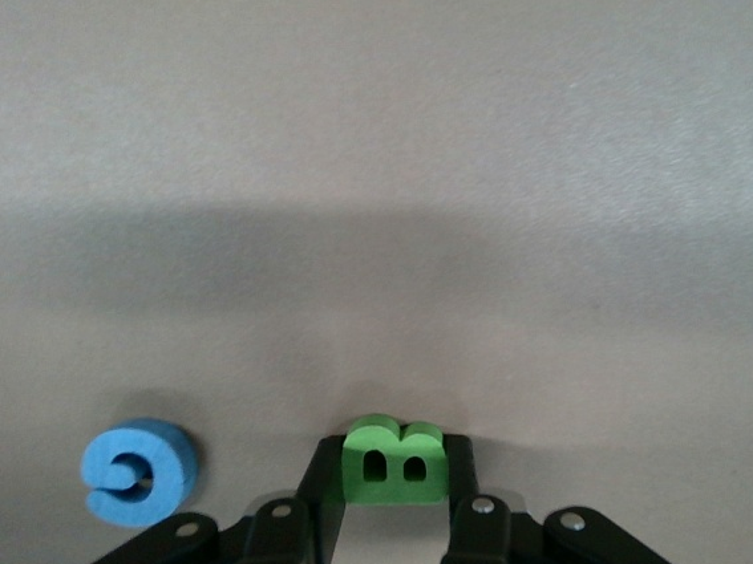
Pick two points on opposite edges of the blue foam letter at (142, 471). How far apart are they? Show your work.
True span ≈ 3.3 cm
Edges: (85, 482), (196, 462)
Span in the image = √((196 - 85)² + (482 - 462)²) = 113 px
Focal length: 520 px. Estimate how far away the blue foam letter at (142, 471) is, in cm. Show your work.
Distance = focal length · true span / span in the image = 520 · 3.3 / 113 = 15.2 cm
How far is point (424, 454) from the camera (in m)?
0.15
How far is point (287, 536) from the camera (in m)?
0.10
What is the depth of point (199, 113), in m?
0.15
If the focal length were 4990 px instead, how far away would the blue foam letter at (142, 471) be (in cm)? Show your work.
Distance = focal length · true span / span in the image = 4990 · 3.3 / 113 = 145.7 cm
